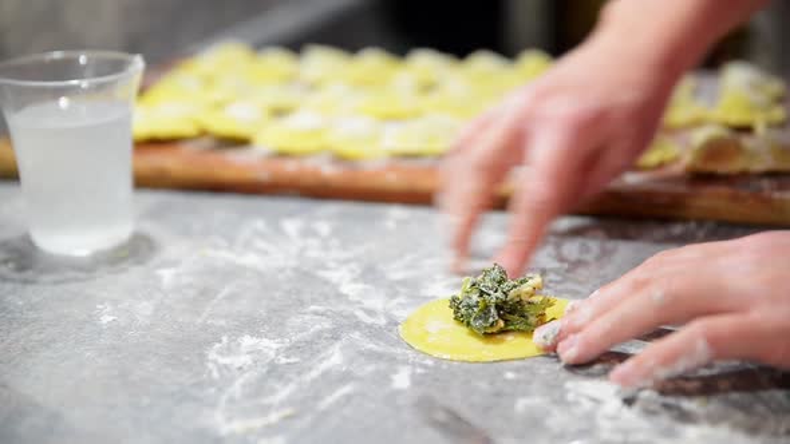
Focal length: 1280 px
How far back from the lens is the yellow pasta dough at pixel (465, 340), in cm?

65.4

